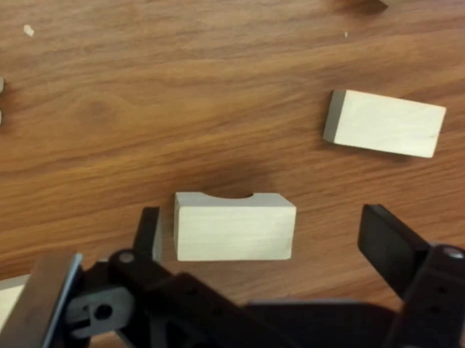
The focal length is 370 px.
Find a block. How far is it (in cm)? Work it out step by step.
Position in the image: (379, 123)
Endpoints: (328, 114), (439, 133)
Size in the image = √((439 - 328)² + (133 - 114)²) = 113 px
True size ≈ 6.3 cm
Depth = focal length · true size / size in the image = 370 · 6.3 / 113 = 20.6 cm
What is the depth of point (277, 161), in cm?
22.3
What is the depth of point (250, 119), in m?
0.215
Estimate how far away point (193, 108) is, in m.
0.210
